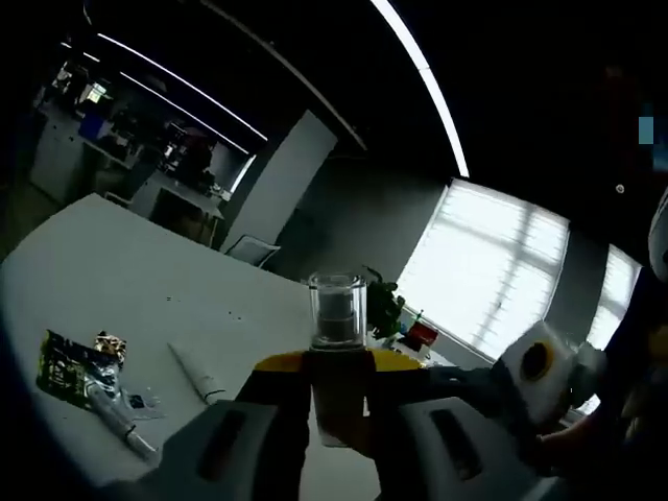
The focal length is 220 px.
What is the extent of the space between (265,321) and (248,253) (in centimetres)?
75.2

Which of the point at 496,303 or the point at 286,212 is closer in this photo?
the point at 496,303

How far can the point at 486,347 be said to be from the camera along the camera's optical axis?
1.77 m

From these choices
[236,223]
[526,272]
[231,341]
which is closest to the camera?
[231,341]

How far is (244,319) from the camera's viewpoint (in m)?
0.61

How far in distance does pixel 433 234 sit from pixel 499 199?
1018 mm

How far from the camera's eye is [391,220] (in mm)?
2940

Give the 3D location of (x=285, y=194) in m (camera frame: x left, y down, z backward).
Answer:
(0.751, -0.773, -2.986)

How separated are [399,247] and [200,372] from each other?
266.7 centimetres

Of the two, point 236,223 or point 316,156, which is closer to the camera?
point 236,223

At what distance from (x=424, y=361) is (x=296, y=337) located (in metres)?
0.92

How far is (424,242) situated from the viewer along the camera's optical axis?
103.34 inches

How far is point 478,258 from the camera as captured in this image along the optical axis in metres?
2.17

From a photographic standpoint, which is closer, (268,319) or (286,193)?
(268,319)

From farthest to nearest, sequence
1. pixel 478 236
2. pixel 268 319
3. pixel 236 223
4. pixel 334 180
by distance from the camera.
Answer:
pixel 334 180 → pixel 236 223 → pixel 478 236 → pixel 268 319

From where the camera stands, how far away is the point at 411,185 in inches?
116.60

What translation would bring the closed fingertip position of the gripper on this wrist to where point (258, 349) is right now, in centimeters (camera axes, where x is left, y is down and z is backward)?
(21.0, 21.3, -39.1)

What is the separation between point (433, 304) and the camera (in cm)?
231.0

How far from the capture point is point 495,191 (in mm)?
2210

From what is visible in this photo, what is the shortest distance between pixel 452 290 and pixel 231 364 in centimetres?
239.4

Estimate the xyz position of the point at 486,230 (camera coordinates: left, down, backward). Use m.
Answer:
(-1.762, -0.230, -2.190)

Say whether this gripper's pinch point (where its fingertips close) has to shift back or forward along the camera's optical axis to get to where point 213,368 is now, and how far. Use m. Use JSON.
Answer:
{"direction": "forward", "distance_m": 0.220}

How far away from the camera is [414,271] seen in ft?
8.46

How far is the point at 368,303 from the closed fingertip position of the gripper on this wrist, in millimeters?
905

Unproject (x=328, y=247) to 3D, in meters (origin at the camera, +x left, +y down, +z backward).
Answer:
(0.160, -0.025, -3.366)

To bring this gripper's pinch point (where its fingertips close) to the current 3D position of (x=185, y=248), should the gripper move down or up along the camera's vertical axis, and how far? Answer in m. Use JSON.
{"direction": "up", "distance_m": 0.053}

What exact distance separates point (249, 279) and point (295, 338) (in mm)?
435
